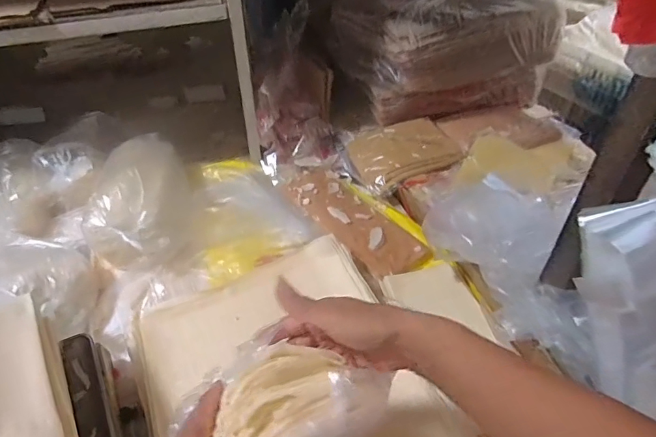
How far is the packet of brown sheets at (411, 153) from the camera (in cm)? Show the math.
Endpoints: (356, 176), (449, 136)
Actual size ~ 21.1 cm
Size in the image = sqrt((449 - 356)**2 + (176 - 136)**2) = 101 px
Focal length ~ 430 px
Depth = focal length * actual size / size in the image = 430 * 21.1 / 101 = 89.8 cm
